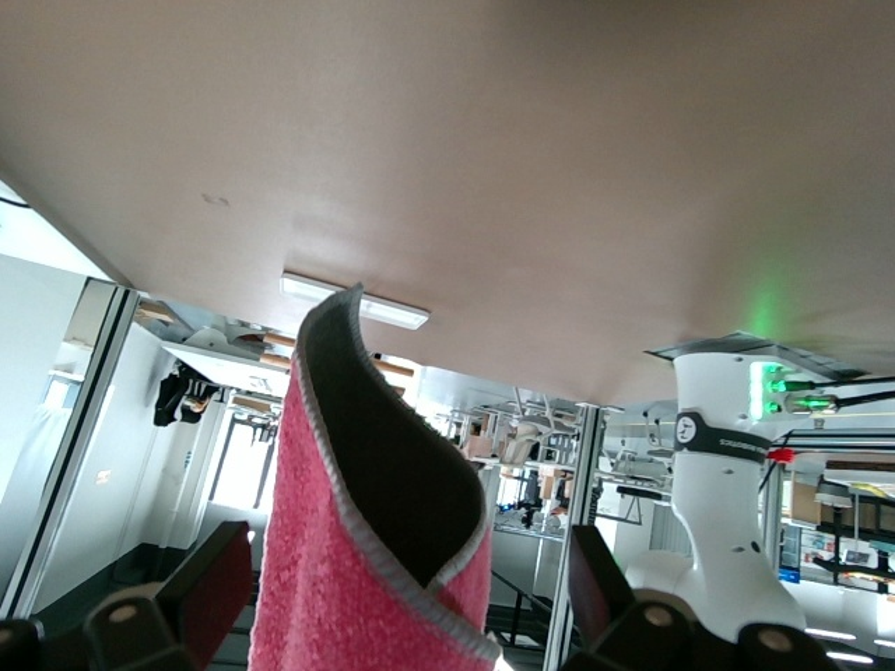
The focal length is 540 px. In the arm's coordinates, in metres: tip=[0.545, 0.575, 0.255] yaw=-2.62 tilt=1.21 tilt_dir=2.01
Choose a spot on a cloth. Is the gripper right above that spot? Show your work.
Cloth: at (378, 566)
Spot straight below the gripper: above the image
Offset right in the image ≈ -0.009 m
Offset up in the image ≈ 0.011 m (measured in the arm's xy plane; from this camera angle, the point appears below the landing spot)
Image right, in the arm's axes = (cos(yaw), sin(yaw)) = (cos(-2.62), sin(-2.62)) = (-0.867, -0.498)
Image up, in the arm's axes = (-sin(yaw), cos(yaw)) = (0.498, -0.867)
Move = offset right × image right + offset up × image up = -0.009 × (-0.867, -0.498) + 0.011 × (0.498, -0.867) = (0.013, -0.005) m
Goal = tip + move = (0.545, 0.575) + (0.013, -0.005) = (0.558, 0.570) m
Length of the move = √(0.013² + (-0.005)²) = 0.014 m
Lined up (within 0.02 m)? 0.014 < 0.02, so yes
